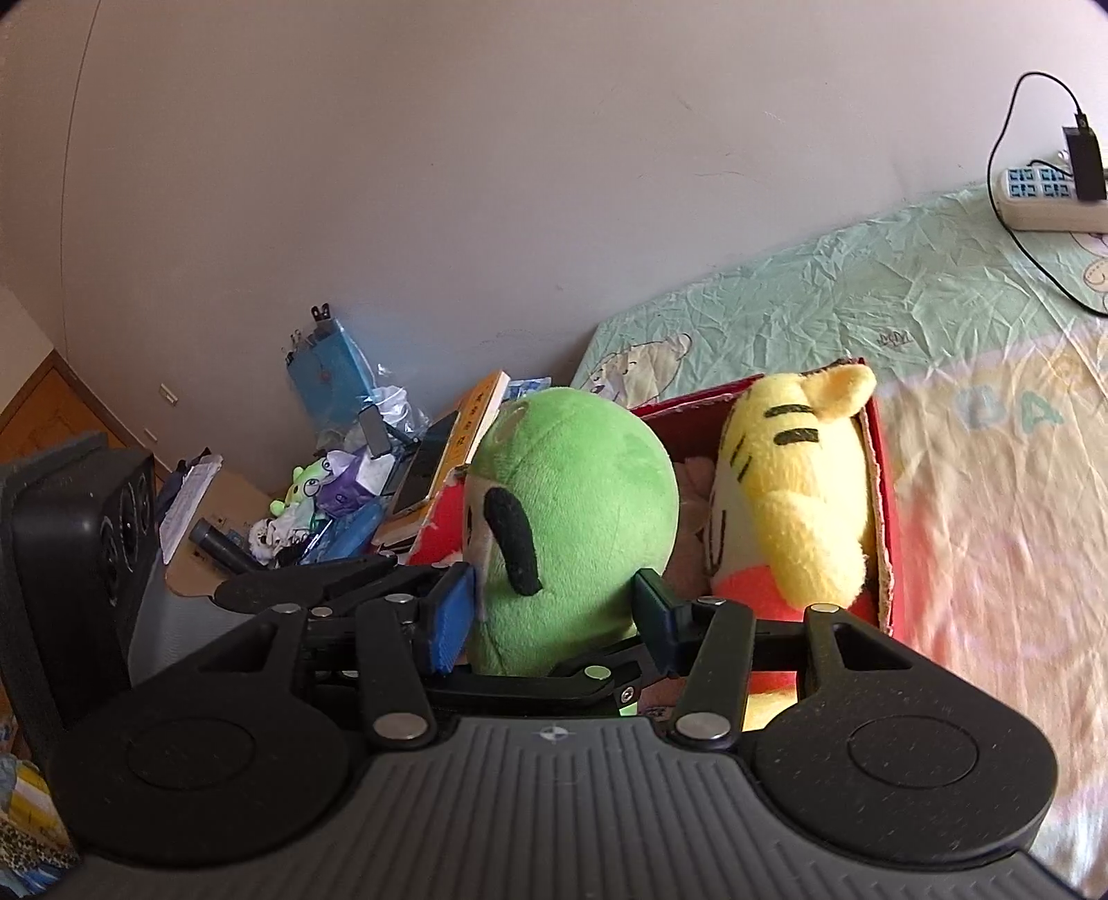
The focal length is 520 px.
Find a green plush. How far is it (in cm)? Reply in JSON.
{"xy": [571, 485], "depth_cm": 13.5}
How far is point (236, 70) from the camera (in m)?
0.53
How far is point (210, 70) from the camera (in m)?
0.53
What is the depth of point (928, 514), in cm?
25.9
